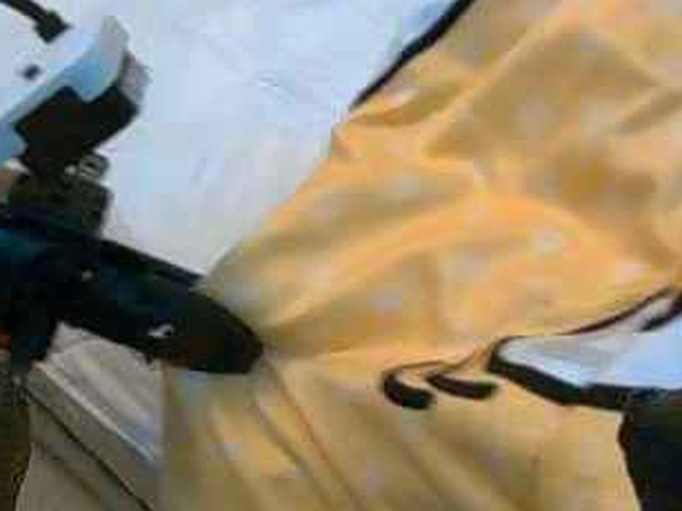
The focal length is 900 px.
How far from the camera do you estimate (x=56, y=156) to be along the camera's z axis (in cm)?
26.0

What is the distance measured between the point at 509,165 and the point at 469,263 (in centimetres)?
4.0

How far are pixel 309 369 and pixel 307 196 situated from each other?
0.063 metres

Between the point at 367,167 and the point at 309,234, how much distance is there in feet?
0.102

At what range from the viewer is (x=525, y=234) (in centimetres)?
29.3

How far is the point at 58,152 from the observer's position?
0.258 m

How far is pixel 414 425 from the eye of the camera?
0.831 feet

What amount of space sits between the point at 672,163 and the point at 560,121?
4.1 centimetres

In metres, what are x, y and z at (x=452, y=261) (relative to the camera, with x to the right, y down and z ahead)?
(0.035, 0.003, 0.295)

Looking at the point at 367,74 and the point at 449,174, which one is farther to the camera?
the point at 367,74

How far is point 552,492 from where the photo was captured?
0.695 ft

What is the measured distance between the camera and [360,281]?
301 mm

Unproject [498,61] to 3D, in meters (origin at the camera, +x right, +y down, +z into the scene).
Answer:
(0.053, -0.066, 0.323)

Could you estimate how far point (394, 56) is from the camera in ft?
1.131

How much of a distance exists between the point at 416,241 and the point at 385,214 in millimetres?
16

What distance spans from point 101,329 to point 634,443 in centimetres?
22.0

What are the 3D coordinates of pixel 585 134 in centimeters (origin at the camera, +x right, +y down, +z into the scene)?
(7.7, -3.8, 29.9)

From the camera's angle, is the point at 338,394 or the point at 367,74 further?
the point at 367,74

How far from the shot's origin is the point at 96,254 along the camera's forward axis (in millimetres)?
291

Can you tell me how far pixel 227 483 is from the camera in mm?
319

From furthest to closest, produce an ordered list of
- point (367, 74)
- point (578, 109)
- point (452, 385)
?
point (367, 74) > point (578, 109) > point (452, 385)

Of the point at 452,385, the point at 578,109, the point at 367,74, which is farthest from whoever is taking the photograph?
the point at 367,74
